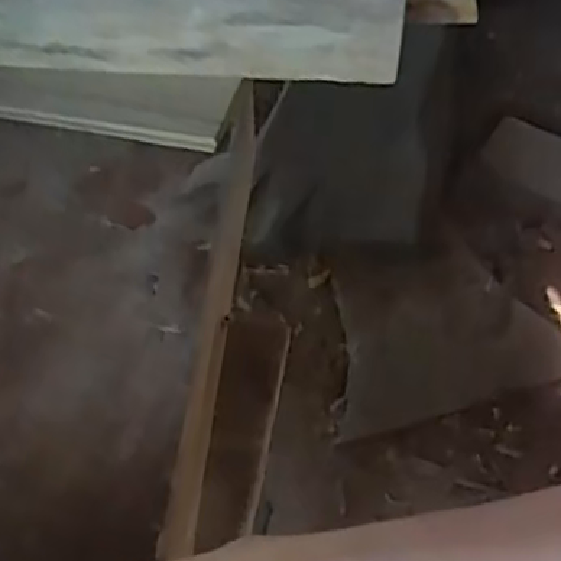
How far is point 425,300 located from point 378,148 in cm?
25.9

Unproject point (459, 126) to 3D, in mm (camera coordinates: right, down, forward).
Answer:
(310, -268, 1489)

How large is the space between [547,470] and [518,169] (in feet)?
1.676

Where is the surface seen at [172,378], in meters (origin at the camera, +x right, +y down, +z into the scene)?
(-0.050, 0.045, 0.391)

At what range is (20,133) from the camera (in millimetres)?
490

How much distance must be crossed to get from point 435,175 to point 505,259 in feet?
0.552

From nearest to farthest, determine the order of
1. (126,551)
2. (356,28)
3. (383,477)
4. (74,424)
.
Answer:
(126,551) < (74,424) < (356,28) < (383,477)

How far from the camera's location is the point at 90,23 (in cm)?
48.3

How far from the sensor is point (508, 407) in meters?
1.178

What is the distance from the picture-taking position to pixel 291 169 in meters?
1.448

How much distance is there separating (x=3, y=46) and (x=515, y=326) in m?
0.995

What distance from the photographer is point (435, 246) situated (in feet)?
4.324

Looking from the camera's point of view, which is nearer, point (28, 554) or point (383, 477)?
point (28, 554)

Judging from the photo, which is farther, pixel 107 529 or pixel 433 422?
pixel 433 422

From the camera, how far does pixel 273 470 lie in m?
1.095

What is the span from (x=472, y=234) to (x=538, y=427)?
0.342 meters

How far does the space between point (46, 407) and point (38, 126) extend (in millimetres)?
184

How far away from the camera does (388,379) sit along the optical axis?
1290 mm

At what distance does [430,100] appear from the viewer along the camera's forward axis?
1.448 metres

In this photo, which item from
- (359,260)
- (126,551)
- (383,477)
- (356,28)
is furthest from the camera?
(359,260)

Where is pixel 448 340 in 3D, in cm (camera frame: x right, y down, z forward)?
(25.8, 9.2, 131.2)

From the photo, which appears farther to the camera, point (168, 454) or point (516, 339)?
point (516, 339)

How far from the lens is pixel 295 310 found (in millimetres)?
1325
